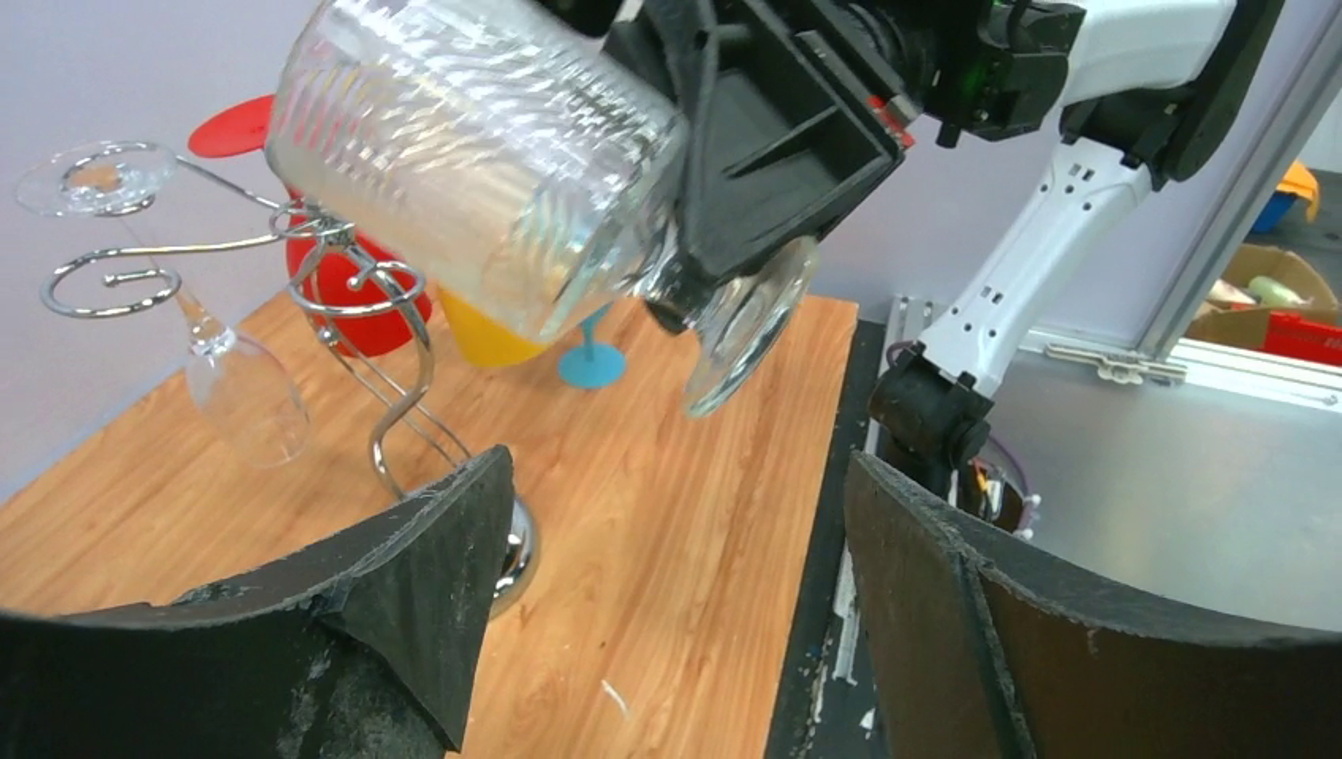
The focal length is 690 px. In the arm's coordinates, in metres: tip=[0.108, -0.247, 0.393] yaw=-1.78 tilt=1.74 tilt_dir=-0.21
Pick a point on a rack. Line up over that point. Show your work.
Rack: pixel (333, 244)
Going straight down, the gripper lands: below the picture
Offset right in the picture ≈ -0.191 m
Offset up in the picture ≈ 0.231 m
Picture right, in the arm's axes = (cos(yaw), sin(yaw)) = (cos(-1.78), sin(-1.78)) = (-0.208, -0.978)
Picture up, in the arm's axes = (-sin(yaw), cos(yaw)) = (0.978, -0.208)
Move = offset right * picture right + offset up * picture up = -0.191 * (-0.208, -0.978) + 0.231 * (0.978, -0.208) = (0.266, 0.139) m
Target = tip + move = (0.108, -0.247) + (0.266, 0.139) = (0.374, -0.108) m
Distance to move = sqrt(0.266^2 + 0.139^2) = 0.300 m
Lined up before moving (within 0.02 m)? 0.300 >= 0.02, so no
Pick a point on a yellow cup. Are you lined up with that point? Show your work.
Yellow cup: pixel (491, 347)
Going straight down, the gripper lands: below the picture
Offset right in the picture ≈ -0.138 m
Offset up in the picture ≈ 0.290 m
Picture right, in the arm's axes = (cos(yaw), sin(yaw)) = (cos(-1.78), sin(-1.78)) = (-0.208, -0.978)
Picture up, in the arm's axes = (-sin(yaw), cos(yaw)) = (0.978, -0.208)
Move = offset right * picture right + offset up * picture up = -0.138 * (-0.208, -0.978) + 0.290 * (0.978, -0.208) = (0.312, 0.075) m
Target = tip + move = (0.108, -0.247) + (0.312, 0.075) = (0.420, -0.172) m
Distance to move = sqrt(0.312^2 + 0.075^2) = 0.321 m
Lined up (within 0.02 m)? 0.321 >= 0.02, so no
